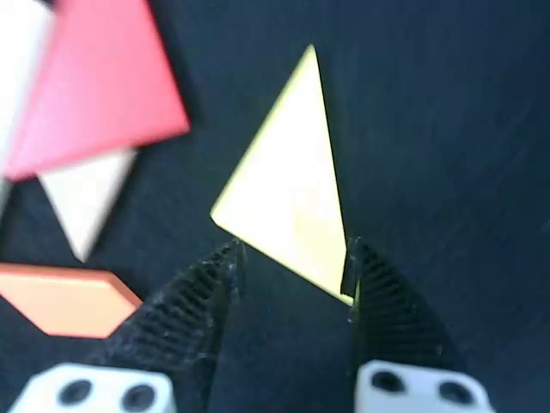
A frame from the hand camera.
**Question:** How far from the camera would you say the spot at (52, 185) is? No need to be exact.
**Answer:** 14 cm

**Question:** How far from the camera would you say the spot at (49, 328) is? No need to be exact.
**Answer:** 16 cm

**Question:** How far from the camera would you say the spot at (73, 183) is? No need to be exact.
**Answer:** 14 cm

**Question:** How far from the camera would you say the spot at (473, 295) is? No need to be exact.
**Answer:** 17 cm

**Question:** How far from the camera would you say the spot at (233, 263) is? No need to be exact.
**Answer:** 12 cm

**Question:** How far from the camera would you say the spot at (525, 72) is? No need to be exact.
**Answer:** 15 cm

